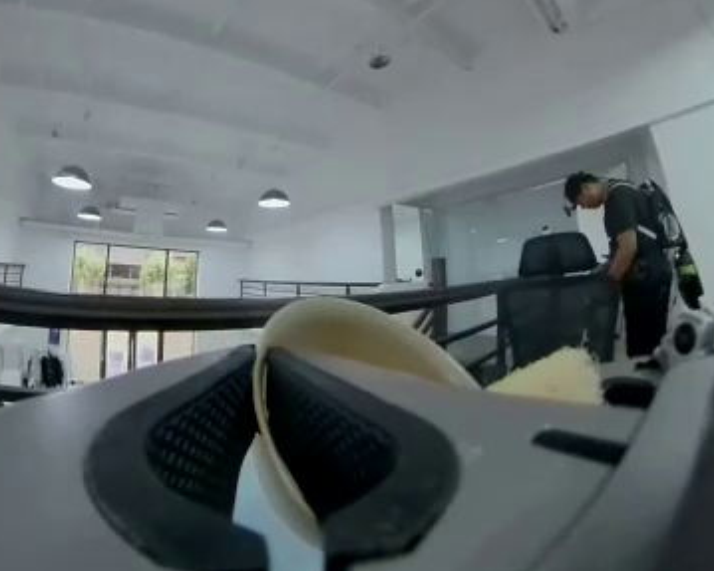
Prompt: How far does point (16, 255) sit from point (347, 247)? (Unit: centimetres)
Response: approx. 685.2 centimetres

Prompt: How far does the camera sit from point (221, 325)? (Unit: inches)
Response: approx. 27.5 inches

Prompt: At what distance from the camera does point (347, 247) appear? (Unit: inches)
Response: approx. 210.3 inches

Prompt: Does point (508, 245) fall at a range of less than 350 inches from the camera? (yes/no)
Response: yes

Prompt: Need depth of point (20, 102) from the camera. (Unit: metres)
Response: approx. 1.957 metres

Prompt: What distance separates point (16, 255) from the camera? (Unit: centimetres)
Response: approx. 371.8 centimetres

